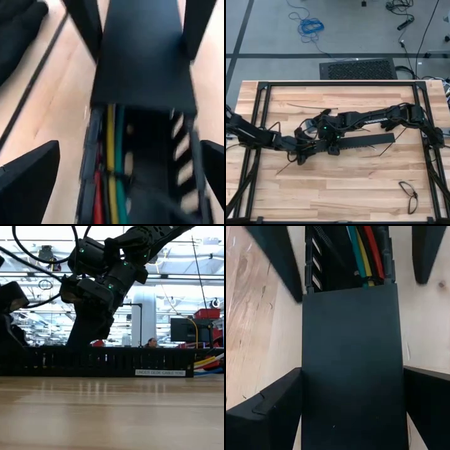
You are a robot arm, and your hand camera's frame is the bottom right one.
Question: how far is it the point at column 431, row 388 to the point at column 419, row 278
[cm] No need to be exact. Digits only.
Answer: 7

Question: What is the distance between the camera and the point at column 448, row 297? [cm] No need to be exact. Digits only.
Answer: 14

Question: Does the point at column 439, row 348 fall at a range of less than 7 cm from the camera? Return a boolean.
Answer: false

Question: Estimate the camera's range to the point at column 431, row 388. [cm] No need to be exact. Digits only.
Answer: 7

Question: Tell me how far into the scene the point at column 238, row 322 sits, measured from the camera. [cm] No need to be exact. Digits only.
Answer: 17

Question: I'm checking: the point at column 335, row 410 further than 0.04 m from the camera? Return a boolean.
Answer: true

